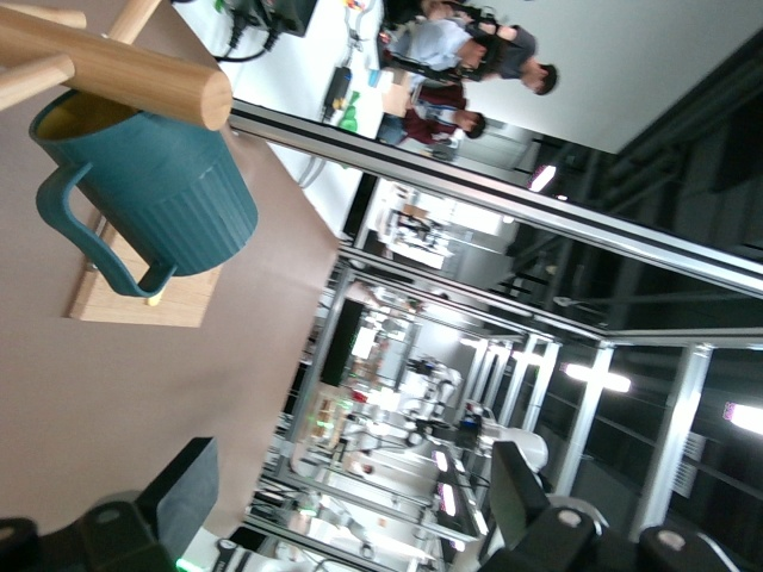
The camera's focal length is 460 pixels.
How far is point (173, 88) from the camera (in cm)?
18.4
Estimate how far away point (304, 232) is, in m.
1.425
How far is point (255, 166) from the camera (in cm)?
92.5
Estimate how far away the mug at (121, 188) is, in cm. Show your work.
True size ~ 9.4 cm
Edges: (49, 225), (222, 138)
Apparent size = sqrt((222 - 49)**2 + (225 - 138)**2) = 194 px
Distance = focal length * true size / apparent size = 460 * 9.4 / 194 = 22.3 cm
